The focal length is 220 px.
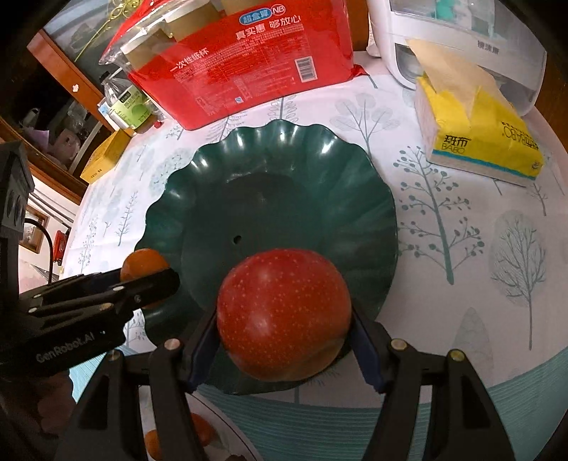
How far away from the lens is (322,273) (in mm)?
87

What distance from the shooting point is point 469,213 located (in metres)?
0.13

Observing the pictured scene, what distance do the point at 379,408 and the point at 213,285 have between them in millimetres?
165

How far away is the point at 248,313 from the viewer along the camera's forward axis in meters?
0.08

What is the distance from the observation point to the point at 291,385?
0.393ft

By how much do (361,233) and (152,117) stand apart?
51.7 cm

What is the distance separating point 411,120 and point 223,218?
0.23m

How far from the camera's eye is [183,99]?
0.23 meters

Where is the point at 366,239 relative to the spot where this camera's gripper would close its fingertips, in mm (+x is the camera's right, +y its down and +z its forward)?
(54, -40, 11)

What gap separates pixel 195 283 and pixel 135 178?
0.890ft

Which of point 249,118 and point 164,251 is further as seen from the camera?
point 249,118

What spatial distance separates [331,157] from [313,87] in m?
0.16

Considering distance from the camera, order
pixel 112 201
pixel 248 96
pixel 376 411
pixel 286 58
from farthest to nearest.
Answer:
pixel 112 201 → pixel 248 96 → pixel 286 58 → pixel 376 411

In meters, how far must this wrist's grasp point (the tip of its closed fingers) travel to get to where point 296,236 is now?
0.06

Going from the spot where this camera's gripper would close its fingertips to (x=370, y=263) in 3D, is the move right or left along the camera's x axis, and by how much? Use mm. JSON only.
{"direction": "right", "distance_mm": 53}

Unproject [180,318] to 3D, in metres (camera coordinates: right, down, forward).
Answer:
(-0.092, 0.066, 0.169)

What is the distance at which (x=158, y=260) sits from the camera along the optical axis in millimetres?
139

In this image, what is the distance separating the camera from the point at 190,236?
0.668 feet

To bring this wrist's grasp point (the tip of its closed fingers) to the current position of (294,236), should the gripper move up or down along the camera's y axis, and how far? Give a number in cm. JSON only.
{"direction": "up", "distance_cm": 4.2}

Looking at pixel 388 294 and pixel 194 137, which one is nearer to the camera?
pixel 388 294

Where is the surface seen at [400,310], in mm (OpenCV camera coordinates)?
(81, 46, 131)

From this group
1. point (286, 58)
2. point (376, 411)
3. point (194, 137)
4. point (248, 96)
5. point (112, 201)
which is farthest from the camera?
point (112, 201)

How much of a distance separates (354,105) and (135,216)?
0.34 metres

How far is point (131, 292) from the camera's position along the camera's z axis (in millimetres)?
101

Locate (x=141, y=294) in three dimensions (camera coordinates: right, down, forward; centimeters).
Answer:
(-8.5, 3.0, 10.7)

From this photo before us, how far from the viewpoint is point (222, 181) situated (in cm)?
21.5

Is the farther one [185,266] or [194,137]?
[194,137]
